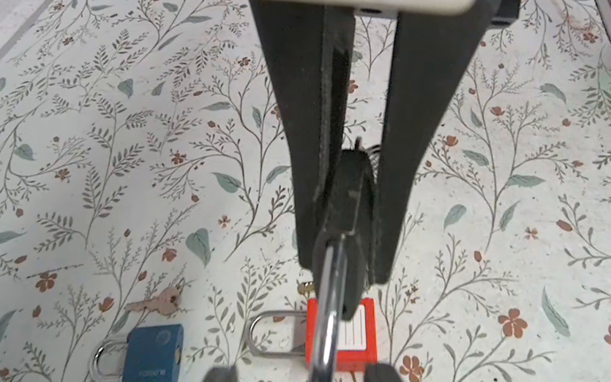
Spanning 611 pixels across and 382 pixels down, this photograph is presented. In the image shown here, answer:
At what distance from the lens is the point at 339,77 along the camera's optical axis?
123mm

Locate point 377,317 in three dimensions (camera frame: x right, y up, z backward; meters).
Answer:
(0.048, -0.078, -0.357)

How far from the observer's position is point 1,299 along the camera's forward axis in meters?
0.404

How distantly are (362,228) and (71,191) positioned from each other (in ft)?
1.330

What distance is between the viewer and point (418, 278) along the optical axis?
14.56 inches

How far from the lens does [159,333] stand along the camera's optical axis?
1.170 feet

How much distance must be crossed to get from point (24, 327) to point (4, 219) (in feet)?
0.369

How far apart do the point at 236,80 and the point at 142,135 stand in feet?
0.366

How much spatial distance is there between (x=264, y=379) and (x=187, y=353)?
0.192ft

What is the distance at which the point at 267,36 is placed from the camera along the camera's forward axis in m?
0.113

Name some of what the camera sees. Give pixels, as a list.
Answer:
- shackle (325, 353)

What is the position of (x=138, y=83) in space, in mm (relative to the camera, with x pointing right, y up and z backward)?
(-188, 115, -539)

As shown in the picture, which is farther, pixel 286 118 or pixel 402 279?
pixel 402 279

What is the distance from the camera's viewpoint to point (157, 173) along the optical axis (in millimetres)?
459

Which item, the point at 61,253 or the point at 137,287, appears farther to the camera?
the point at 61,253

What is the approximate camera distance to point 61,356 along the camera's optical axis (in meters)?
0.370

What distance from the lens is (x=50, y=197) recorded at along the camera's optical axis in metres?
0.458
